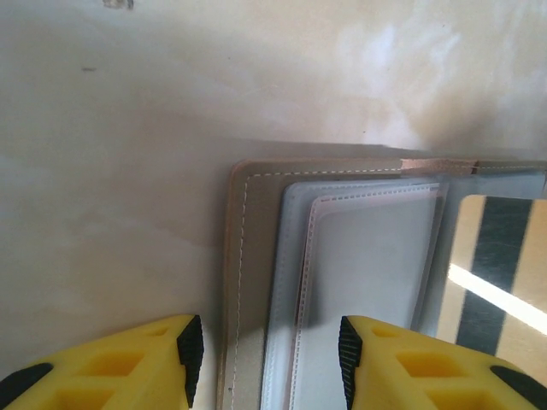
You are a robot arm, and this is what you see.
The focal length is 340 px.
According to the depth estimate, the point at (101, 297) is 7.7 cm from the camera.
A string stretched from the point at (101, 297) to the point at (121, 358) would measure 1.5 cm.
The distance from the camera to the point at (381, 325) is 8.2 cm.
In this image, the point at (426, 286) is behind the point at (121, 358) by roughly 6.0 cm.
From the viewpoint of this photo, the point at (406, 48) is 10.1 cm away.
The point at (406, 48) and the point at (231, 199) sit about 7.1 cm from each other.
